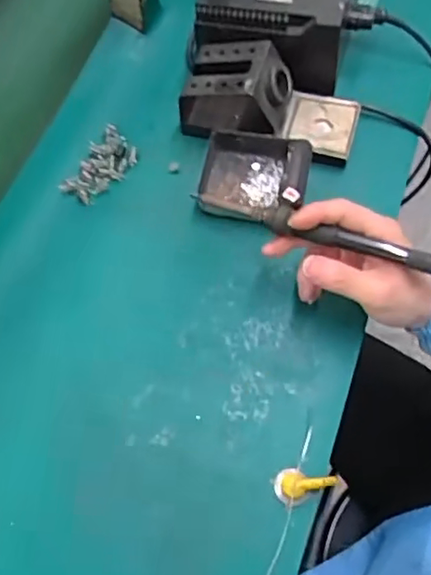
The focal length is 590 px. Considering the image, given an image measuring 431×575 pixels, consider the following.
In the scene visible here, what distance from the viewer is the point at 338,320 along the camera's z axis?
1.575ft

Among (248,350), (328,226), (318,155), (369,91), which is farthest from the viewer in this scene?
(369,91)

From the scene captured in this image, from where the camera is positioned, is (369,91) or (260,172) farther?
(369,91)

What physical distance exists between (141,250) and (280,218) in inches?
5.55

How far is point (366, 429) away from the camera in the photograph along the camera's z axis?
690mm

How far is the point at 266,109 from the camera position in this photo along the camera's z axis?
517 mm

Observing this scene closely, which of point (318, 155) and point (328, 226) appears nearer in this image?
point (328, 226)

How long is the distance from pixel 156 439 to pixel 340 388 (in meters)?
0.145

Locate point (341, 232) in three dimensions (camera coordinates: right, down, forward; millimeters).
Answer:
(91, -41, 433)

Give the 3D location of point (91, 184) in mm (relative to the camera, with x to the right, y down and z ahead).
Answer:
(-117, -97, 539)

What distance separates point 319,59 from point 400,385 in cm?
35.0

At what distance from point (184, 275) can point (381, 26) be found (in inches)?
12.67

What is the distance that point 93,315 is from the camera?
0.499 meters

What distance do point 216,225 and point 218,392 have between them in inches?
5.77

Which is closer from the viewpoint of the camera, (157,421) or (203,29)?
(157,421)

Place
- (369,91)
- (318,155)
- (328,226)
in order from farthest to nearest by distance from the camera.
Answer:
(369,91), (318,155), (328,226)

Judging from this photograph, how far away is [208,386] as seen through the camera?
0.468m

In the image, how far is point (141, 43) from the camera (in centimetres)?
61.5

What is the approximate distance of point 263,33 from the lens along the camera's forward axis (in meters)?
0.524

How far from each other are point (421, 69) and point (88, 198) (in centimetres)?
35.6

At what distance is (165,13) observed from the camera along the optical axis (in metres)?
0.621

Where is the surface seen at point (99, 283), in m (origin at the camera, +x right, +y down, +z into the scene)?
(-0.101, -0.004, 0.507)

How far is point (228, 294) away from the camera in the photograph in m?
0.498
